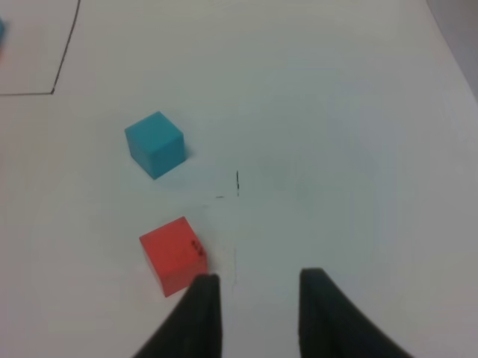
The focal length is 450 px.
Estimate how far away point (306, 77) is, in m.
0.548
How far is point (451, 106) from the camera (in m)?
0.528
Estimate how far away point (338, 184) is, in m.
0.451
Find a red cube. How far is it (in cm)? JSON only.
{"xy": [173, 255], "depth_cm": 35.2}
